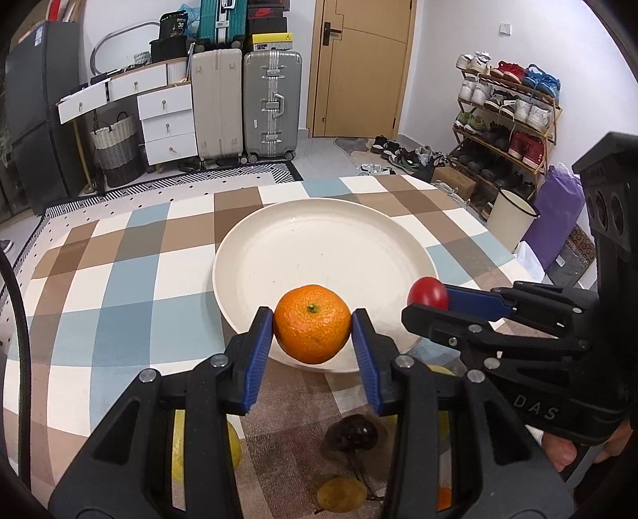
**Question:** Grasp planning: width of the orange near <312, 329> (cm)?
**Answer:** 3.9

**Question:** How far off is the orange near <312, 329> from whoever took this picture (cm)?
**Answer:** 10.7

